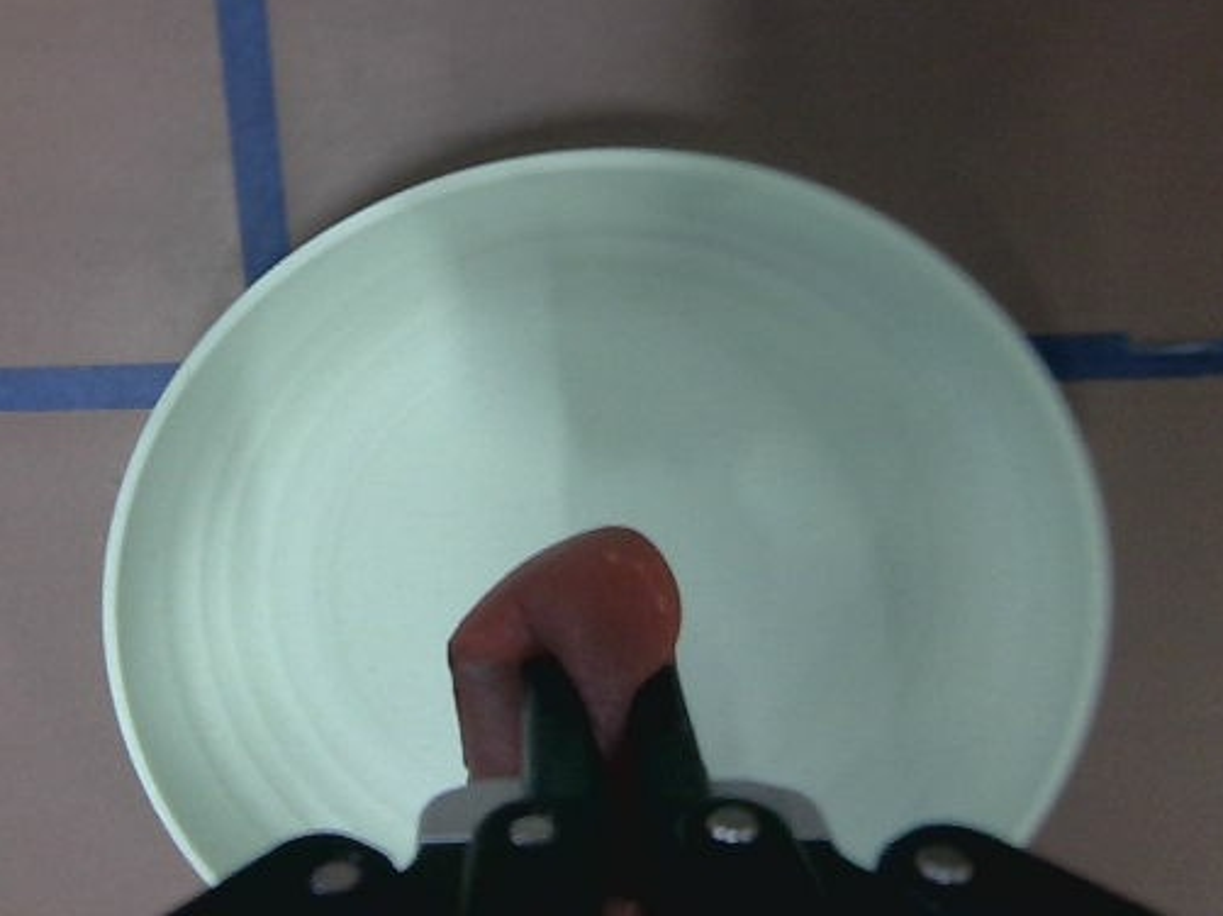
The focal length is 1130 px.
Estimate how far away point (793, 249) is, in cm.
21.2
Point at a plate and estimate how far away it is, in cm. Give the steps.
Pixel: (749, 378)
Endpoints: (112, 523), (1101, 494)
Size in pixels = √((1101 − 112)² + (523 − 494)²) = 989 px
Actual size ≈ 18.9 cm
Distance from the camera = focal length × actual size ÷ size in pixels = 1130 × 18.9 ÷ 989 = 21.6 cm
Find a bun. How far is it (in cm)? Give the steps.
Pixel: (581, 612)
Endpoints: (455, 676), (680, 624)
Size in pixels = √((680 − 455)² + (676 − 624)²) = 231 px
Actual size ≈ 3.2 cm
Distance from the camera = focal length × actual size ÷ size in pixels = 1130 × 3.2 ÷ 231 = 15.7 cm
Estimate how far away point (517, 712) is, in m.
0.148
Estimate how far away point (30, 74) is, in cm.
22.8
